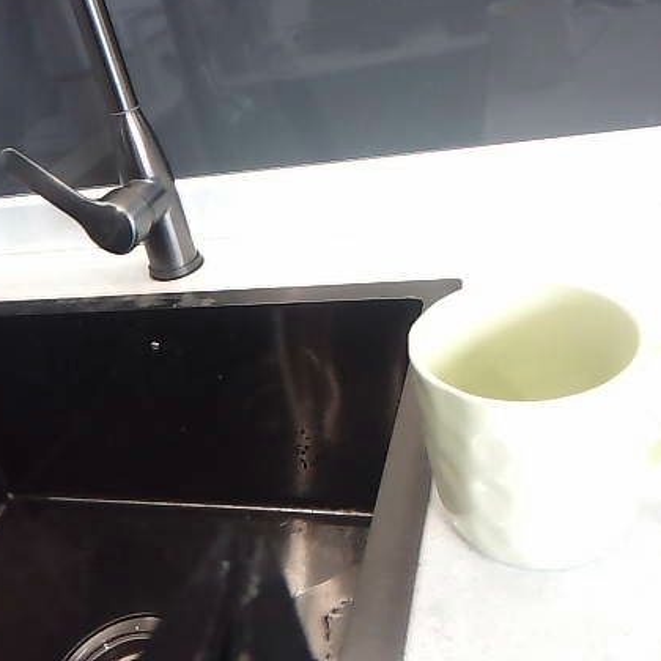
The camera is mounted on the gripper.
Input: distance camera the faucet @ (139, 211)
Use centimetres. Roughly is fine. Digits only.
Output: 54
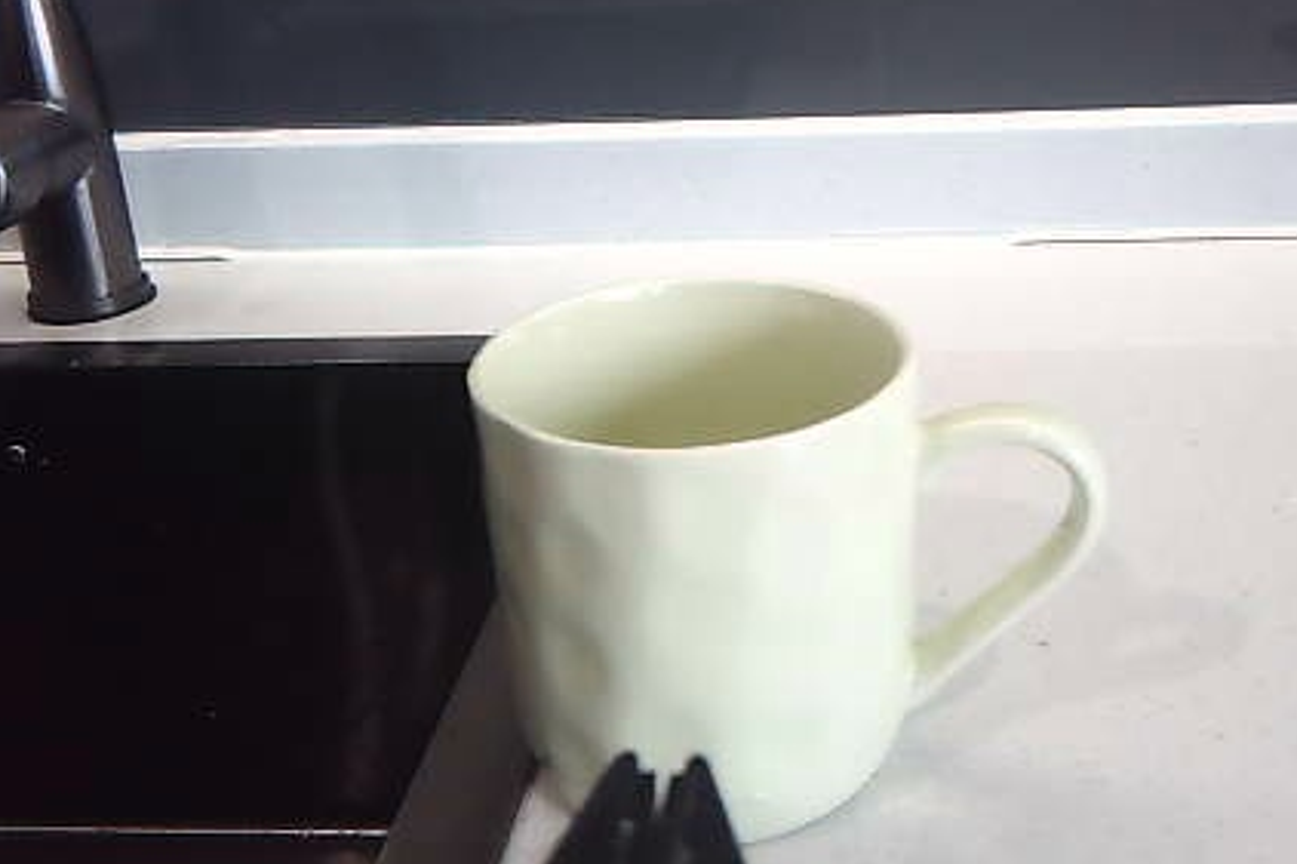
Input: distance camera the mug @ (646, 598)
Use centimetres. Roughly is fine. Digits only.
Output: 26
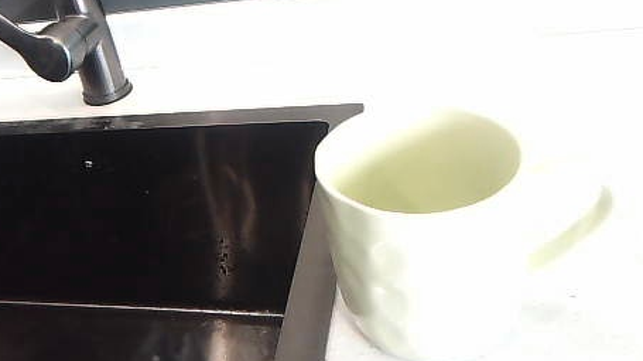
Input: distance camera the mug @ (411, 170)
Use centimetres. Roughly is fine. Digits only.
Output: 31
